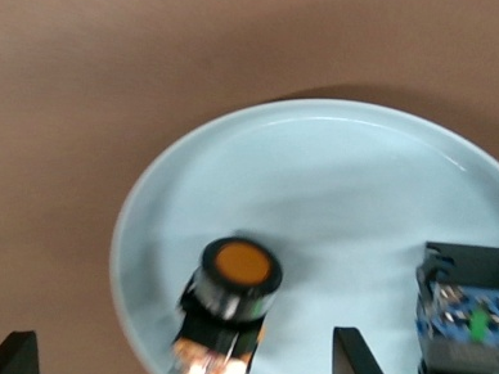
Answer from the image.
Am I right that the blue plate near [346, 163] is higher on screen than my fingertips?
Yes.
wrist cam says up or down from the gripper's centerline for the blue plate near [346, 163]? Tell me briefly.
Up from the camera's view.
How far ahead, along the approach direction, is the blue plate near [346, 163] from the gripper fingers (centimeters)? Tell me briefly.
About 3.7 cm, forward only.
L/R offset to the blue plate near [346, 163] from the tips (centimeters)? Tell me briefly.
I'd say 6.0 cm to the right.
